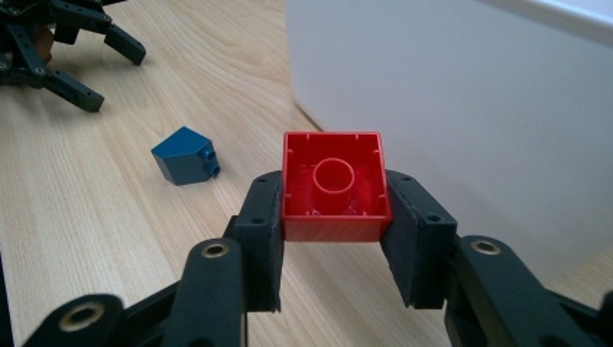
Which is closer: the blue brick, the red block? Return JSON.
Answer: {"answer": "red block"}
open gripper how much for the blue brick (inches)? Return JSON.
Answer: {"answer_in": 1.6}
